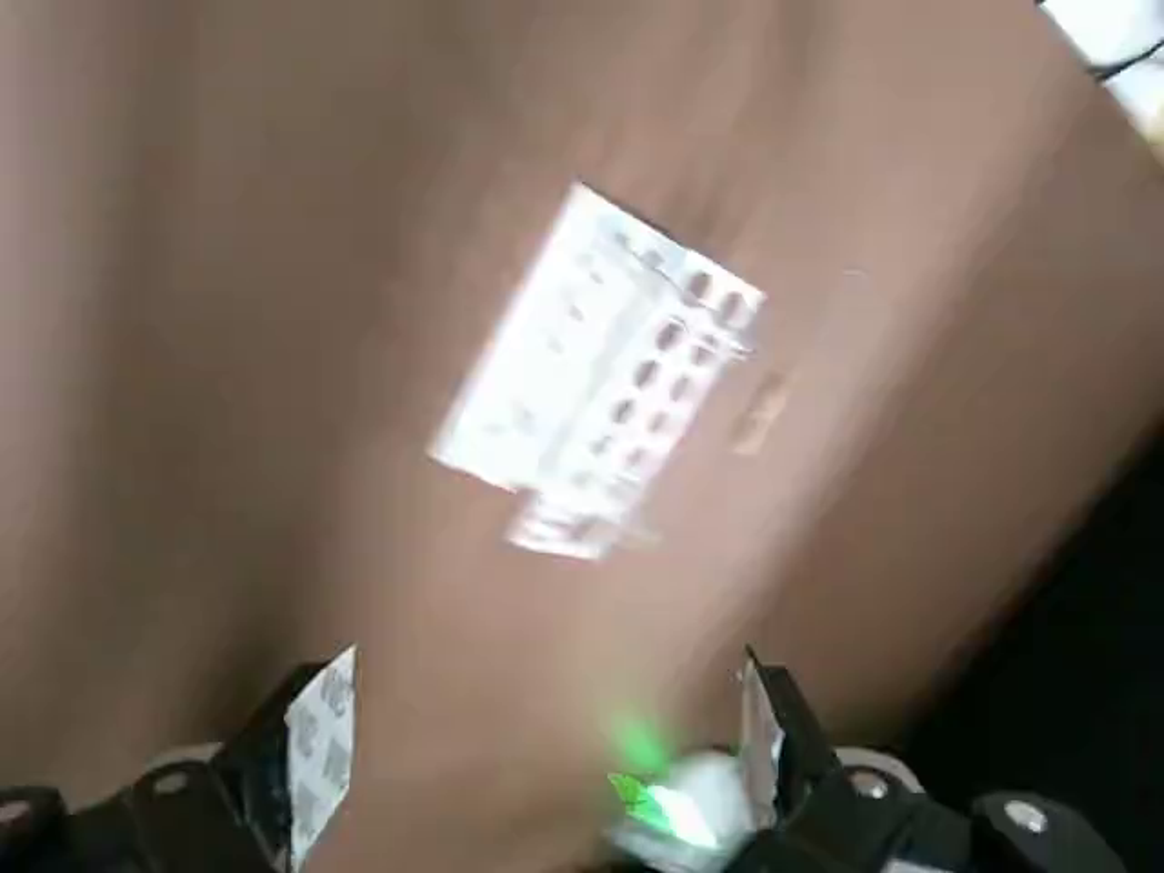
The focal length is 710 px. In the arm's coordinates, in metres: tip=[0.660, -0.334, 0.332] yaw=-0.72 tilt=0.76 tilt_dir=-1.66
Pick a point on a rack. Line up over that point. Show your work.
Rack: at (592, 390)
Going straight down, the gripper lands at: (273, 189)
Error right in the picture ≈ 0.194 m
Error up in the picture ≈ -0.204 m
Picture right, in the arm's axes = (cos(yaw), sin(yaw)) = (cos(-0.72), sin(-0.72)) = (0.752, -0.659)
Picture up, in the arm's axes = (-sin(yaw), cos(yaw)) = (0.659, 0.752)
Move = error right × picture right + error up × picture up = 0.194 × (0.752, -0.659) + (-0.204) × (0.659, 0.752) = (0.011, -0.281) m
Goal = tip + move = (0.660, -0.334) + (0.011, -0.281) = (0.671, -0.615) m
Length of the move = √(0.011² + (-0.281)²) = 0.281 m
Lined up before the move (within 0.02 m)? 0.281 ≥ 0.02, so no
